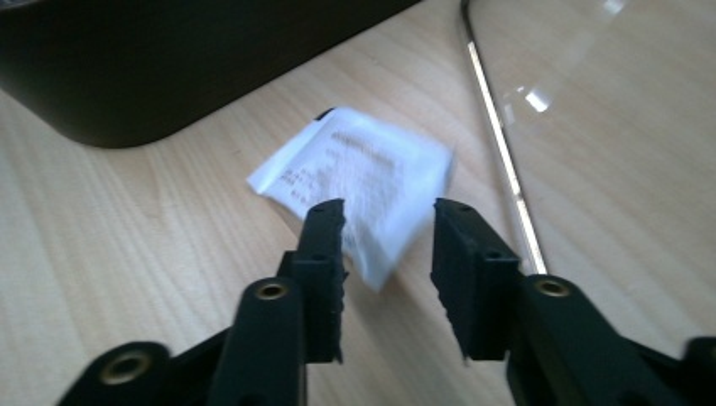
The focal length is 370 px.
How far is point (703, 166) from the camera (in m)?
0.141
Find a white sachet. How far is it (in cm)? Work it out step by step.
Position in the image: (353, 159)
Endpoints: (303, 130), (420, 227)
Apparent size = √((420 - 303)² + (227 - 130)²) = 152 px
Real size ≈ 6.1 cm
Depth = focal length · real size / apparent size = 370 · 6.1 / 152 = 14.8 cm
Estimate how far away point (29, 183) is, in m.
0.146
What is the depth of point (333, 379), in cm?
11.4
